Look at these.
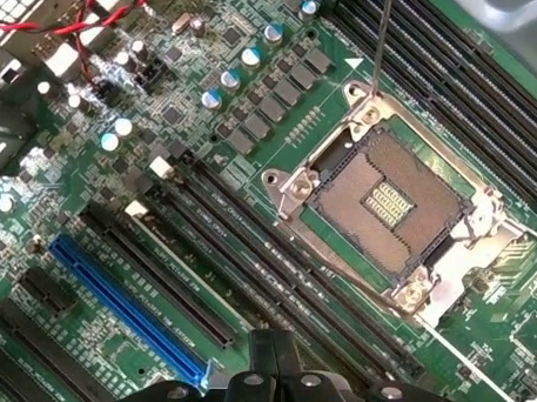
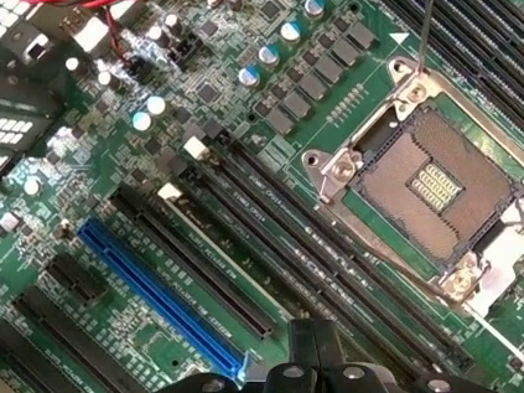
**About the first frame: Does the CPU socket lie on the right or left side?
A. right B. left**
A

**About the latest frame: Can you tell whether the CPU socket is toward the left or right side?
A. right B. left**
A

